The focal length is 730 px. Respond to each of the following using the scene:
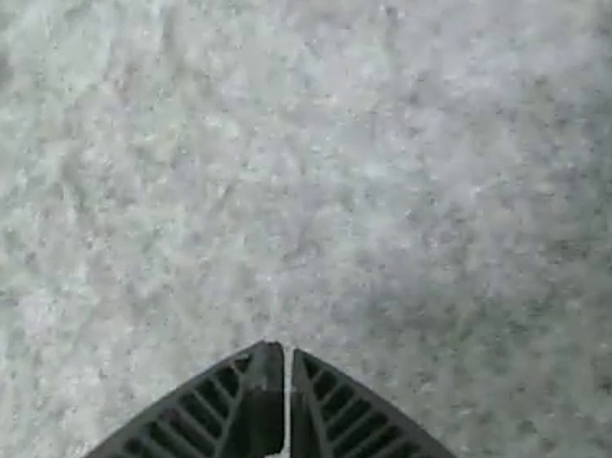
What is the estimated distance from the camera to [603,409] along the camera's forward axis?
16.1 cm

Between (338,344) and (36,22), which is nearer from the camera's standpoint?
(338,344)

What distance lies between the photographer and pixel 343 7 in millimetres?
196

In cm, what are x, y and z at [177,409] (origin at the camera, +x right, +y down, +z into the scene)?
(-1.9, 2.7, 10.9)

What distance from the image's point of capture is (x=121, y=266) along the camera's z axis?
181 mm

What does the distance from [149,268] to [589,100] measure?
11.7 centimetres

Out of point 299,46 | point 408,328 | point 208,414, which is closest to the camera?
point 208,414

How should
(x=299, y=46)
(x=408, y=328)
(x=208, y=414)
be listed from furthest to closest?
(x=299, y=46) > (x=408, y=328) > (x=208, y=414)

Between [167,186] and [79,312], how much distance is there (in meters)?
0.04

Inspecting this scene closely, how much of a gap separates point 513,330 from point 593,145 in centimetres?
5.0

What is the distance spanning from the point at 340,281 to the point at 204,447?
0.07 meters

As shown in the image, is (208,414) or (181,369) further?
(181,369)

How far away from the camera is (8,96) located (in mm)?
197

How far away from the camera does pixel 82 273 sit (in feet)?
0.60

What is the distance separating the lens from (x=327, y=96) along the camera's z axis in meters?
0.19

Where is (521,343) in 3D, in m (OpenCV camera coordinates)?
(0.049, 0.026, 0.167)

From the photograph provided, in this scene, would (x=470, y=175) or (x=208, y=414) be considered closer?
(x=208, y=414)

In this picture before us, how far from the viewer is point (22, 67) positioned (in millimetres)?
200

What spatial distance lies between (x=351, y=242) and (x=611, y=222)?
6.2cm

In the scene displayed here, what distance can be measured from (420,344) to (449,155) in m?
0.05

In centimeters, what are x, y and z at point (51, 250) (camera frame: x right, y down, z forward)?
(-6.3, 0.5, 18.4)

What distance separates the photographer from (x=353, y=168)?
18.3cm

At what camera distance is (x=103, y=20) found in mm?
201
